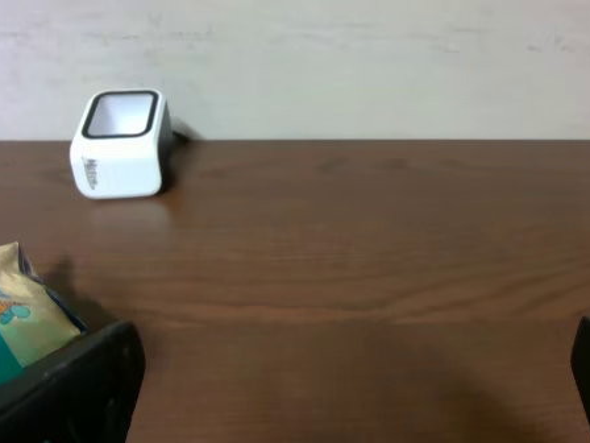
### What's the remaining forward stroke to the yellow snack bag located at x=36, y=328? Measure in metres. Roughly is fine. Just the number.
0.12

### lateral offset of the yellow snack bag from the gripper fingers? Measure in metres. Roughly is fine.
0.18 left

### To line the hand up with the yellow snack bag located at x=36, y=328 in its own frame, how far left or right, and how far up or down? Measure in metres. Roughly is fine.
0.18 left, 0.10 down

